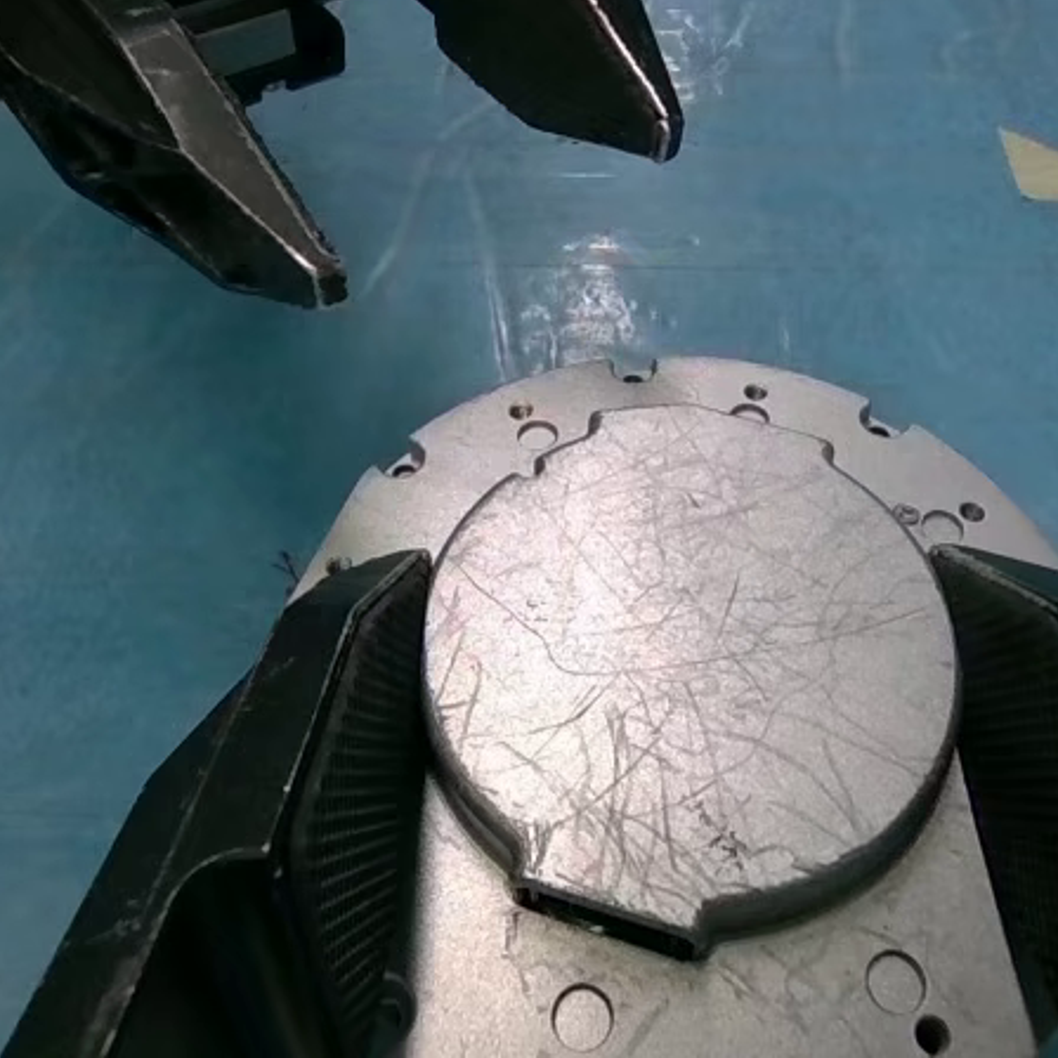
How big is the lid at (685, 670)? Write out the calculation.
Physical span ≈ 5.2 cm
Edges: (540, 458), (835, 889)
Span in the image = √((835 - 540)² + (889 - 458)²) = 522 px
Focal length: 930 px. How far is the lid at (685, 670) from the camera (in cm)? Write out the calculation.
Distance from the camera = focal length · physical span / span in the image = 930 · 5.2 / 522 = 9.3 cm
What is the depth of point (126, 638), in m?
0.149
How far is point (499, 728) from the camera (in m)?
0.083
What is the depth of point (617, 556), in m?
0.095
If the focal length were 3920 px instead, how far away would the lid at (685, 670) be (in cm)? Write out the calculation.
Distance from the camera = focal length · physical span / span in the image = 3920 · 5.2 / 522 = 39.0 cm
